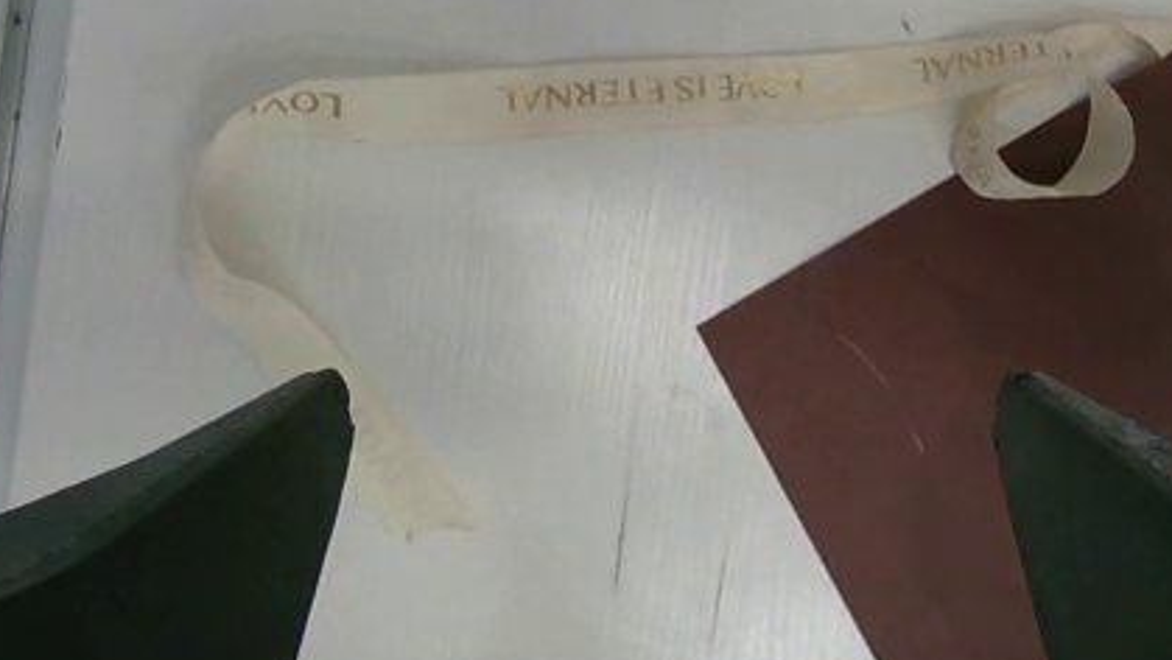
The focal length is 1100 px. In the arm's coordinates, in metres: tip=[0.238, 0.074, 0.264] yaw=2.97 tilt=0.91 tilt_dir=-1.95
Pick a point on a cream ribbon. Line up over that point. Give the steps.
Cream ribbon: at (994, 74)
Going straight down, the gripper lands at: (500, 316)
Error right in the picture ≈ 0.190 m
Error up in the picture ≈ 0.093 m
Picture right, in the arm's axes = (cos(yaw), sin(yaw)) = (cos(2.97), sin(2.97)) = (-0.985, 0.171)
Picture up, in the arm's axes = (-sin(yaw), cos(yaw)) = (-0.171, -0.985)
Move = error right × picture right + error up × picture up = 0.190 × (-0.985, 0.171) + 0.093 × (-0.171, -0.985) = (-0.203, -0.059) m
New position = tip + move = (0.238, 0.074) + (-0.203, -0.059) = (0.035, 0.015) m
Length of the move = √((-0.203)² + (-0.059)²) = 0.211 m
Lined up before moving (within 0.02 m)? 0.211 ≥ 0.02, so no
